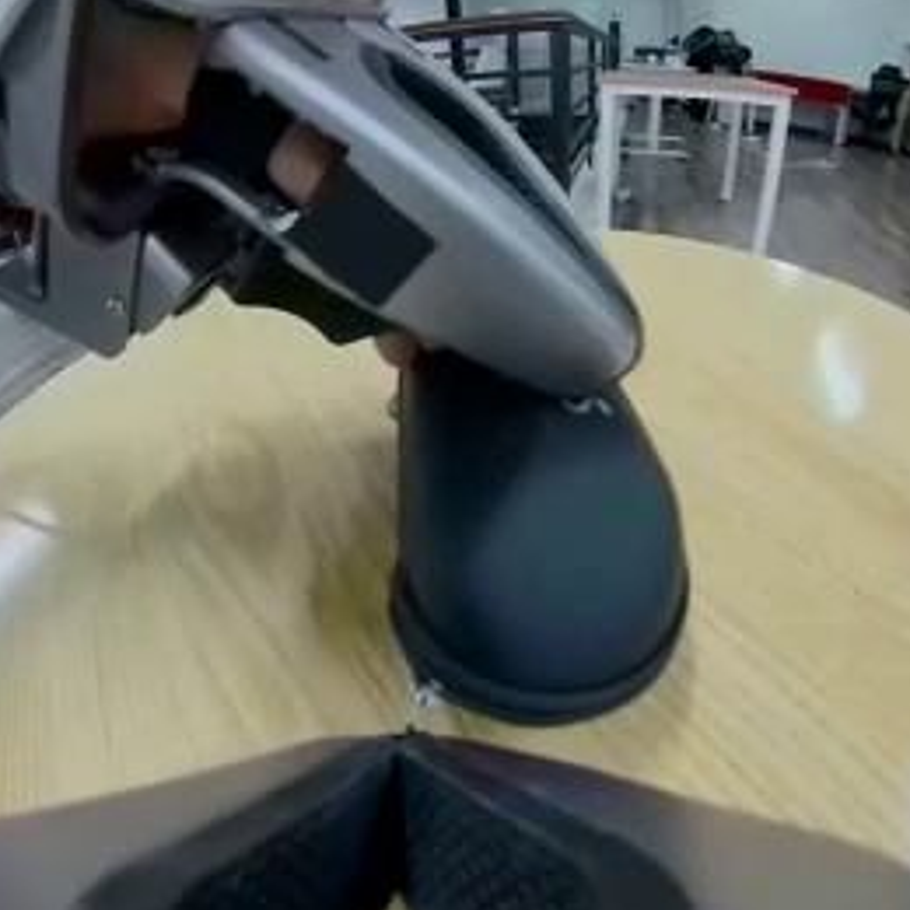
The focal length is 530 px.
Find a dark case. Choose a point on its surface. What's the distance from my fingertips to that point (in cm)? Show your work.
Where the fingertips would meet: pixel (362, 717), depth ≈ 10.7 cm
Dark case: pixel (544, 551), depth ≈ 11.8 cm
Ahead = object depth − fingertip depth = 11.8 − 10.7 = 1.1 cm
Right of the fingertips ≈ 4.1 cm
Down from the fingertips ≈ -3.4 cm
Total distance = √(ahead² + right² + down²) = √(1.1² + 4.1² + (-3.4)²) = 5.4 cm
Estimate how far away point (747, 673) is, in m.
0.12
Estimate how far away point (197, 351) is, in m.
0.30
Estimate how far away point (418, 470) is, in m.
0.14
